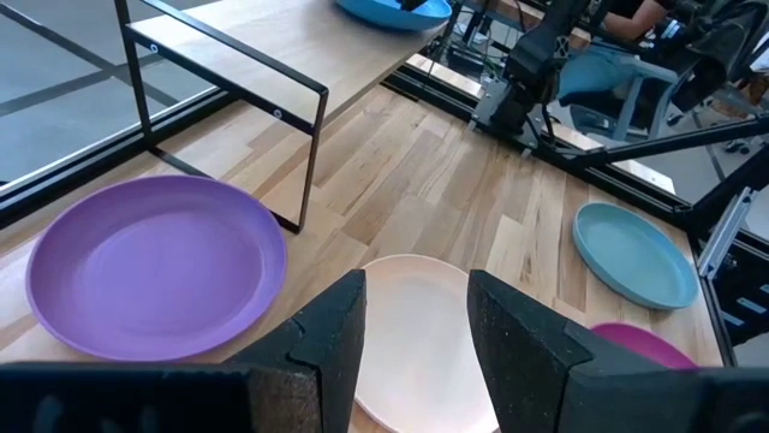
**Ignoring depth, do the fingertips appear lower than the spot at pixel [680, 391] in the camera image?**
No.

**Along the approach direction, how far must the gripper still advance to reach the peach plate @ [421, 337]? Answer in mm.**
About 223 millimetres, forward only.

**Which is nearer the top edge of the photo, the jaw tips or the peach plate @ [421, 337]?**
The jaw tips are closer to the top edge than the peach plate @ [421, 337].

